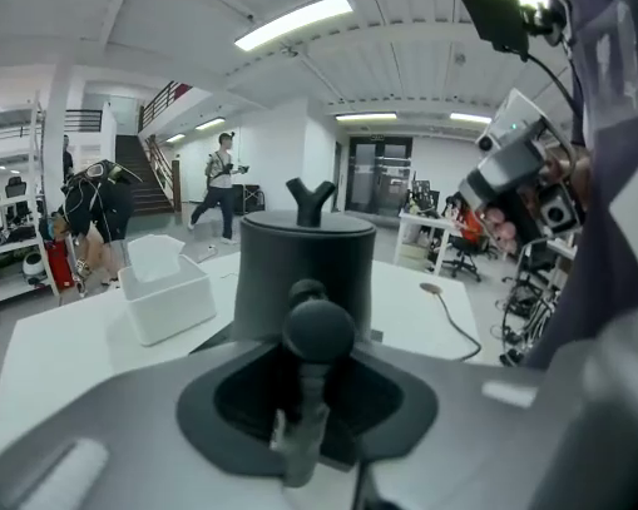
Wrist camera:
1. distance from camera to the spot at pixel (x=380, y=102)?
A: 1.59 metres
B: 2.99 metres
B
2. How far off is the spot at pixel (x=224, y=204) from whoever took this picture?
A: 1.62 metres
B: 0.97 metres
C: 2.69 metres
C
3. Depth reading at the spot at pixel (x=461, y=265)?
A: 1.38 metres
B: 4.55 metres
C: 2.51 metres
C
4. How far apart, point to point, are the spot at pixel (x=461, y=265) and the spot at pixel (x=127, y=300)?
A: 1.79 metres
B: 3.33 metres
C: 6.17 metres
B
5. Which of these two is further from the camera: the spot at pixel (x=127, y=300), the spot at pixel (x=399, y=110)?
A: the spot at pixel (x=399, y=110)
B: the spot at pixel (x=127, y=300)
A
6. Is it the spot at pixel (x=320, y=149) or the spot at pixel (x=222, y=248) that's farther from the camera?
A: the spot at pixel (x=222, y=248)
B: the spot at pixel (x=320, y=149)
B
